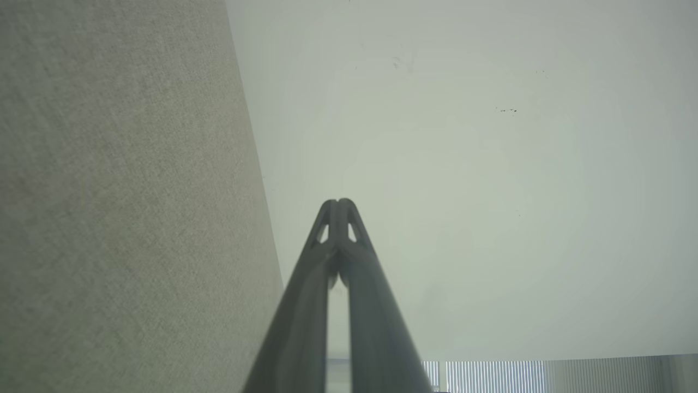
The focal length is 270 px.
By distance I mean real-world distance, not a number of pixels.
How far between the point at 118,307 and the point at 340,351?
113.0cm

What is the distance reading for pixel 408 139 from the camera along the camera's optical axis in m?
0.62

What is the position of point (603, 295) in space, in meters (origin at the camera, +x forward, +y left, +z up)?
(0.912, -0.927, -0.392)

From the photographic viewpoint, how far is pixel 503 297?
933 millimetres

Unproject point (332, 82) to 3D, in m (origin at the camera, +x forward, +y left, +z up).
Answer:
(0.548, 0.028, 0.213)

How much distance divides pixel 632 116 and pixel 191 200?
87.9 centimetres

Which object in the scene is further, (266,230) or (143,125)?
(266,230)

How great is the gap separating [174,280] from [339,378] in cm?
112.2

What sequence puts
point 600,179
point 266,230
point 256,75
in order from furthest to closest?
1. point 600,179
2. point 256,75
3. point 266,230

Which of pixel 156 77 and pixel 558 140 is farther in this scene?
pixel 558 140

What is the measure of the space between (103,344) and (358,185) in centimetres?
57.4

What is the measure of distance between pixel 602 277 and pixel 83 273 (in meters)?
1.29

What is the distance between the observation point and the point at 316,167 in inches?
25.91

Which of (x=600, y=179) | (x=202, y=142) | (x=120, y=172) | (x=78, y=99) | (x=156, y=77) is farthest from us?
(x=600, y=179)

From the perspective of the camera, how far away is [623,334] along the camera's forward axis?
0.92 m

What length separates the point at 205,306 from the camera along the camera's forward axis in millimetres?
252

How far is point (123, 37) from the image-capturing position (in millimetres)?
161

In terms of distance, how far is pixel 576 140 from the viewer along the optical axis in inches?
24.22

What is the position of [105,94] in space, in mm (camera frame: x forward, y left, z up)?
(149, 139, 53)

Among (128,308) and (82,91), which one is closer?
(82,91)

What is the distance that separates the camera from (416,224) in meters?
0.76

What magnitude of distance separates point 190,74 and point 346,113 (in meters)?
0.38

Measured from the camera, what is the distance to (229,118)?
1.040 feet
